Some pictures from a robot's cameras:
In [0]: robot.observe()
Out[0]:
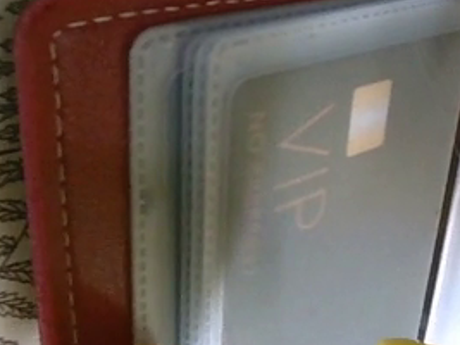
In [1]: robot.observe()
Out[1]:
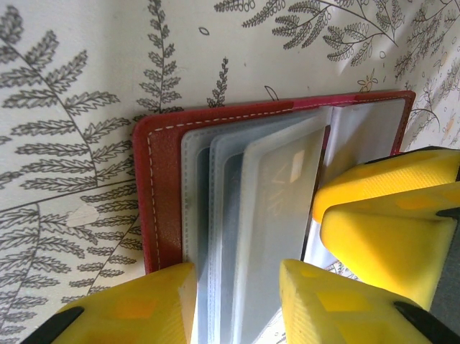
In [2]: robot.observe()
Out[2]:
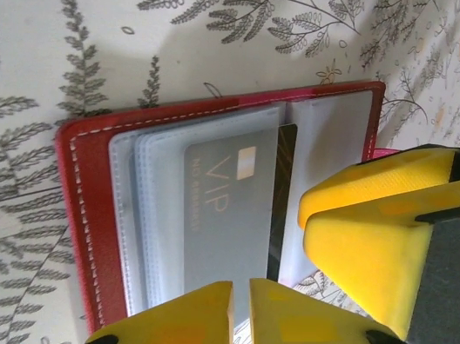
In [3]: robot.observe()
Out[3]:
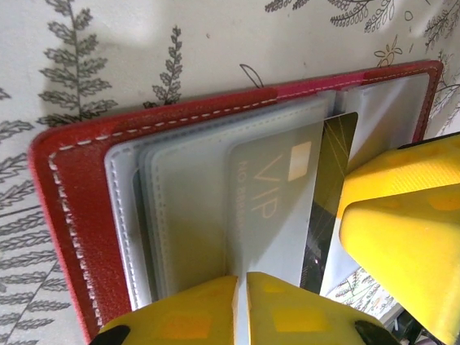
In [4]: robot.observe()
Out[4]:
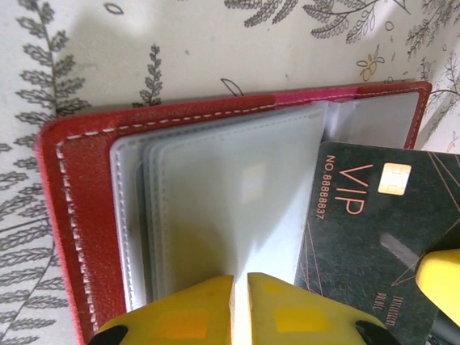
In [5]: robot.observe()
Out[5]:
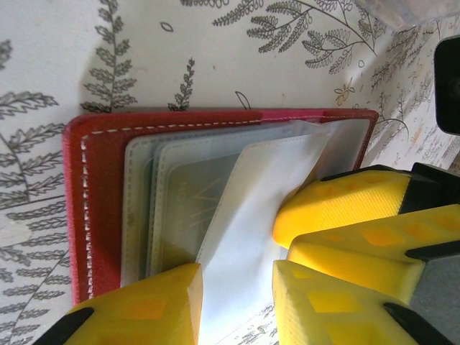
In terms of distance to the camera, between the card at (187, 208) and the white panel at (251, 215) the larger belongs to the white panel.
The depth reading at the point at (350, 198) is 12.2 cm.
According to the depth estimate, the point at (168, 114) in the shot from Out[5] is 7.1 cm from the camera.
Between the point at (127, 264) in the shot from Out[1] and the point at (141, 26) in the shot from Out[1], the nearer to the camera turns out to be the point at (141, 26) in the shot from Out[1].
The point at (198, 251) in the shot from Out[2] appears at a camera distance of 11.4 cm.
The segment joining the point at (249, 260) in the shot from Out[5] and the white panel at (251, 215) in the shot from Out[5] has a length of 2.6 cm.
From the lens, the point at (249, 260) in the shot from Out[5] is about 12.3 cm away.
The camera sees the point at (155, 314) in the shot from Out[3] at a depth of 6.9 cm.
